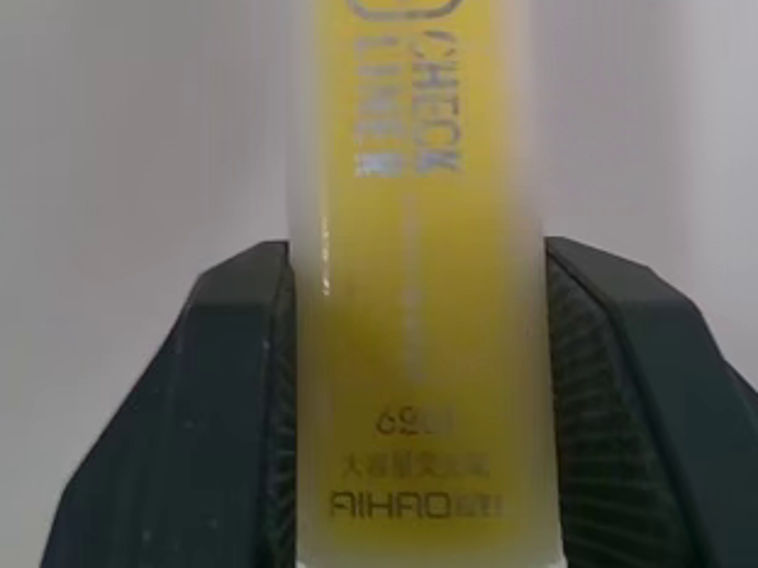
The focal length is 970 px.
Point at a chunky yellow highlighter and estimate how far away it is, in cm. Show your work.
Pixel: (413, 81)
Endpoints: (300, 115), (519, 110)
Size in pixels = √((519 − 300)² + (115 − 110)²) = 219 px
Real size ≈ 2.0 cm
Distance = focal length × real size ÷ size in pixels = 970 × 2.0 ÷ 219 = 8.9 cm
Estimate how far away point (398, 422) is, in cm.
8.5
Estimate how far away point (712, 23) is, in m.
0.179
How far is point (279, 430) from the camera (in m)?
0.069
